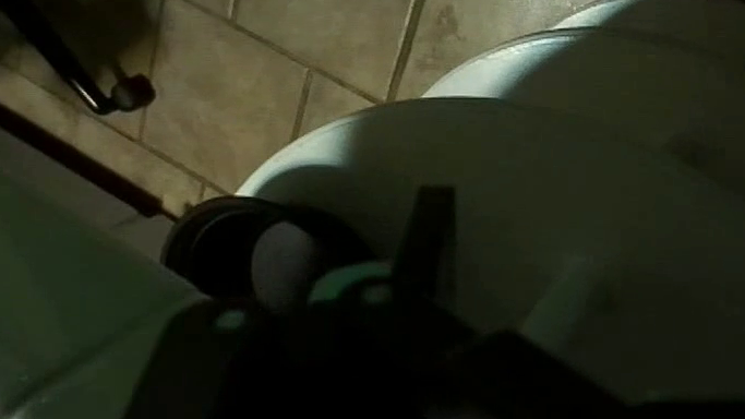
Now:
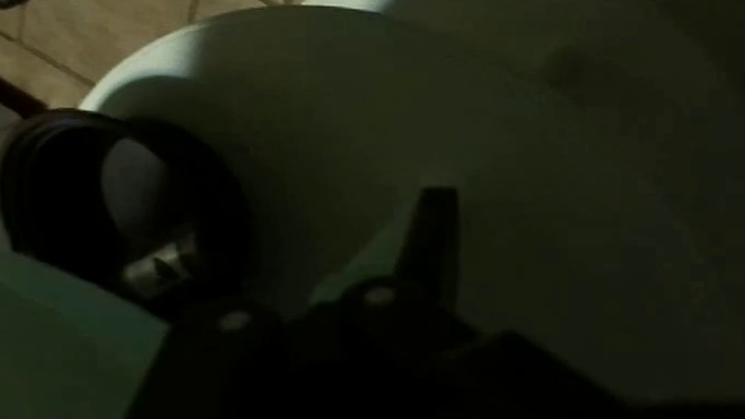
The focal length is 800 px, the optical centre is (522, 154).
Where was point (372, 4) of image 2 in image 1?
[494, 96]
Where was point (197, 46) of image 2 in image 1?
[350, 136]
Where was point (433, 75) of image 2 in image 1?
[578, 157]
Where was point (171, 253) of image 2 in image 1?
hidden
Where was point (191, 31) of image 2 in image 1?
[344, 122]
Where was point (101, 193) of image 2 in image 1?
[251, 276]
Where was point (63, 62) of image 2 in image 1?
[179, 160]
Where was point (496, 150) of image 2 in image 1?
[639, 227]
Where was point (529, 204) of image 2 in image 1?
[672, 281]
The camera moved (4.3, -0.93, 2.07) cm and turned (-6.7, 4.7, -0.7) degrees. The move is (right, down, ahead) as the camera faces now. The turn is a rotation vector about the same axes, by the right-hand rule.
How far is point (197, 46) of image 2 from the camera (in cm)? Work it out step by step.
Match in image 1: (350, 136)
Lens distortion: small
With the camera's turn undone = (350, 136) rotated by (6.7, -4.7, 0.7) degrees = (279, 38)
Parallax in x = 279 - 197 = 82 px
Pixels from centre = 279 - 522 = -243 px
Depth = (focal length * move right - pixels from centre * move ahead) / parallax = (800 * 4.3 - (-243) * 2.07) / 82 = (3440 - (-503.01)) / 82 = 3943.01 / 82 = 48.1 cm
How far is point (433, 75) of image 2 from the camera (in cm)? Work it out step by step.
Match in image 1: (578, 157)
Lens distortion: small
With the camera's turn undone = (578, 157) rotated by (6.7, -4.7, 0.7) degrees = (513, 63)
Parallax in x = 513 - 433 = 80 px
Pixels from centre = 513 - 522 = -9 px
Depth = (focal length * move right - pixels from centre * move ahead) / parallax = (800 * 4.3 - (-9) * 2.07) / 80 = (3440 - (-18.63)) / 80 = 3458.63 / 80 = 43.2 cm
